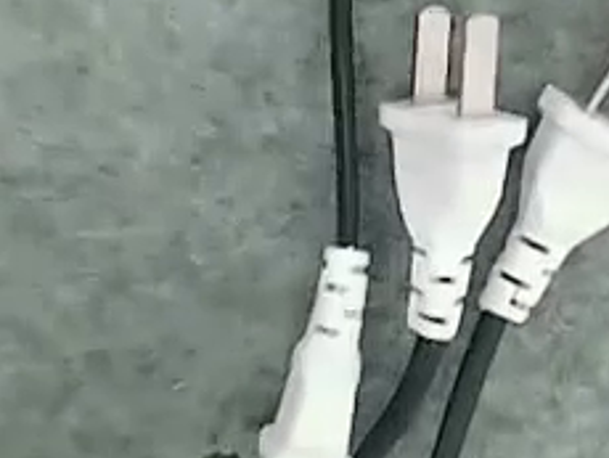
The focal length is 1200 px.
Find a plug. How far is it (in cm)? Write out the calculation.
Pixel: (456, 141)
Endpoints: (392, 153), (502, 191)
Span in pixels = √((502 − 392)² + (191 − 153)²) = 116 px
Real span ≈ 1.9 cm
Depth = focal length × real span ÷ span in pixels = 1200 × 1.9 ÷ 116 = 19.7 cm
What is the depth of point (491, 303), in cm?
20.1
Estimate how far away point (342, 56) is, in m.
0.187
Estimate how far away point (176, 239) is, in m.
0.194
